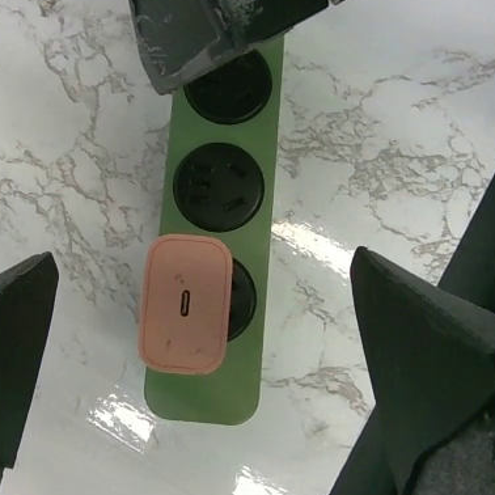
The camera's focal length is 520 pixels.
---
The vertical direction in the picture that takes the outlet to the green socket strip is down.
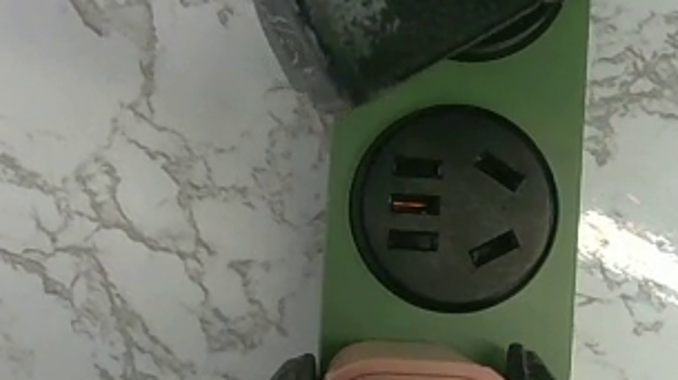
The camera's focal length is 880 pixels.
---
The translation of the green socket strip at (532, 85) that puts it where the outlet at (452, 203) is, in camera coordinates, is 14 millimeters left, 21 millimeters down and 3 millimeters back.
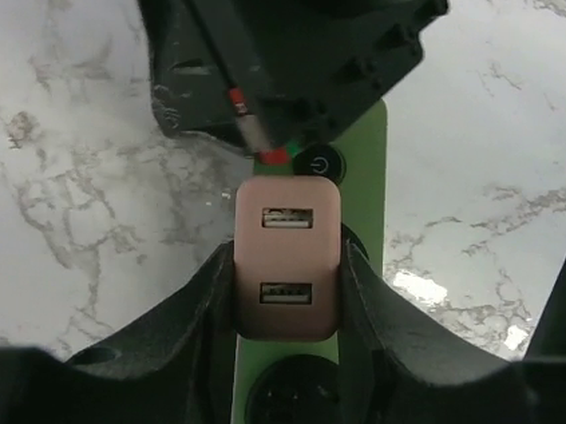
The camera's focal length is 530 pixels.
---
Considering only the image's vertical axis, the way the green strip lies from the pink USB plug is up.
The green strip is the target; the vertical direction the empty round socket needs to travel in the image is up.
